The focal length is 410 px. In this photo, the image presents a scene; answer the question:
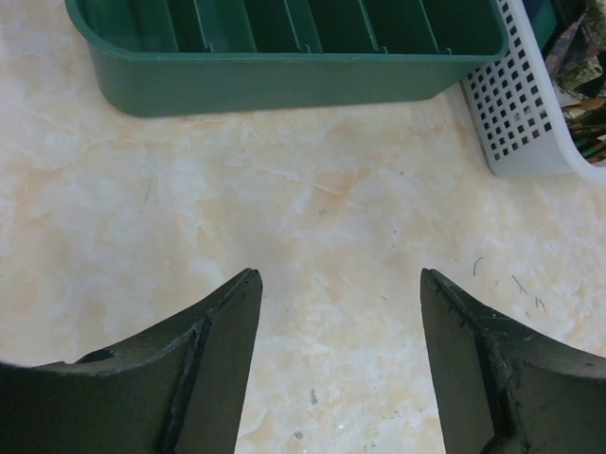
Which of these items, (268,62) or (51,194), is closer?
(268,62)

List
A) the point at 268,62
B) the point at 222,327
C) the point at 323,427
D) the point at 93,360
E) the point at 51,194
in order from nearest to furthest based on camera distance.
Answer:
1. the point at 93,360
2. the point at 222,327
3. the point at 268,62
4. the point at 51,194
5. the point at 323,427

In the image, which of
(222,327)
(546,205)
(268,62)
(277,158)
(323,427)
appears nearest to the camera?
(222,327)

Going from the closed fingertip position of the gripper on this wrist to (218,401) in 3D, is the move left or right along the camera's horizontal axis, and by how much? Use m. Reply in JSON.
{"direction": "left", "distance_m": 0.034}

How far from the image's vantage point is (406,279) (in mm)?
329

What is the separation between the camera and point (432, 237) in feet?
1.141

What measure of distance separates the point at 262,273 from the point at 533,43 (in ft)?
0.866

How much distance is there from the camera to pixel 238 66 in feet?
0.772

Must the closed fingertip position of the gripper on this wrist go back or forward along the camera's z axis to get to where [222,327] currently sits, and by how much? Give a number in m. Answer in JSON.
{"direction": "back", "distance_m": 0.043}

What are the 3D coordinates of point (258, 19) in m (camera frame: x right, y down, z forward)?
(-0.032, -0.156, 0.309)

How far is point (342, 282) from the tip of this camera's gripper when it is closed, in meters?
0.163

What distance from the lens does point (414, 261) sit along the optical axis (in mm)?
336

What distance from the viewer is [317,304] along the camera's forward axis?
29.8 centimetres

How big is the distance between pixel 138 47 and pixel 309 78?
123 mm

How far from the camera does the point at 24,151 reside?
0.257 metres

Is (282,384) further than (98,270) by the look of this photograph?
Yes

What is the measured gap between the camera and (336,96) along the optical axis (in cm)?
31.9

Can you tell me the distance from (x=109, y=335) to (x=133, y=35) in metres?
0.202

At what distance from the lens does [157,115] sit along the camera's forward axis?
0.932 ft

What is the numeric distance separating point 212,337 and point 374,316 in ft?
0.759

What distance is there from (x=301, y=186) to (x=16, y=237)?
18.0 centimetres

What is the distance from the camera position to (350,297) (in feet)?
1.011

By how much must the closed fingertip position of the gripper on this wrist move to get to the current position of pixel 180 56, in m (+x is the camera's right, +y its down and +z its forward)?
(-0.076, -0.107, 0.066)

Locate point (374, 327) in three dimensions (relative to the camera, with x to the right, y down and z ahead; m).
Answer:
(0.055, 0.077, 0.310)

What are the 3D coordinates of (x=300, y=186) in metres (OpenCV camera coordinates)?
(-0.001, -0.031, 0.315)

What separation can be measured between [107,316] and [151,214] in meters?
0.067

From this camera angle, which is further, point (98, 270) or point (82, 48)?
point (82, 48)
